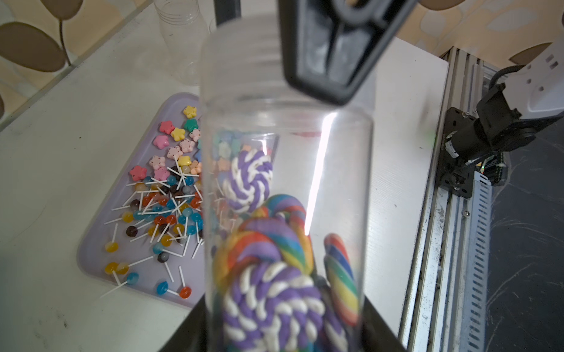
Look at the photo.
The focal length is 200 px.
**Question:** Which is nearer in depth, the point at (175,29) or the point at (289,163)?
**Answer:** The point at (289,163), by the look of it.

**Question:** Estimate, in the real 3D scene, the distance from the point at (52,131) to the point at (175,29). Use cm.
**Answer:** Straight line: 26.6 centimeters.

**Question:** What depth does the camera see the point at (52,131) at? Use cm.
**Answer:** 34.8 centimeters.

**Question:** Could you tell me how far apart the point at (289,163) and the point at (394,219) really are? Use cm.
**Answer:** It comes to 37.1 centimeters.

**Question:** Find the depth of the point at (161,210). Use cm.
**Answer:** Its depth is about 31.5 centimeters.

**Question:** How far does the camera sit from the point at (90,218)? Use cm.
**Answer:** Roughly 31.0 centimeters from the viewpoint.

